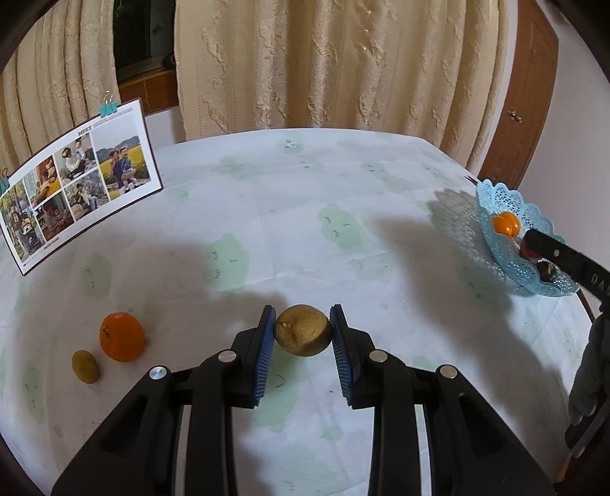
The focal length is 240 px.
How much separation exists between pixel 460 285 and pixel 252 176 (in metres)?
0.29

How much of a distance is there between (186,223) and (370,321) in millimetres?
211

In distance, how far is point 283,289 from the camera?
189 mm

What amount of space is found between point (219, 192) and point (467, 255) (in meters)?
0.31

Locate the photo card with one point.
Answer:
(82, 183)

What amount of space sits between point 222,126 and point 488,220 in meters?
0.63

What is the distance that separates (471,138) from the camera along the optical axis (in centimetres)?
70.6

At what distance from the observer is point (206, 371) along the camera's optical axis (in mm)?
66

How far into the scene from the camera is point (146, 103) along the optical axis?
1.444ft

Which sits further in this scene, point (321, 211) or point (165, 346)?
point (321, 211)

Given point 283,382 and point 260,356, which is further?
point 283,382

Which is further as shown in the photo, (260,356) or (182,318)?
(182,318)

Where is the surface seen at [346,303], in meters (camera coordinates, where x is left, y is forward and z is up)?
(-0.035, 0.183, -0.041)

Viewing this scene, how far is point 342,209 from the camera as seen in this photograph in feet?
0.87

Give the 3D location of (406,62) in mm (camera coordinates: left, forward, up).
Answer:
(-339, 522, 617)

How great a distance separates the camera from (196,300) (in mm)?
175

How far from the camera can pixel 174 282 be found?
18.5 cm

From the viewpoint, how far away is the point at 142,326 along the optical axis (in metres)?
0.15
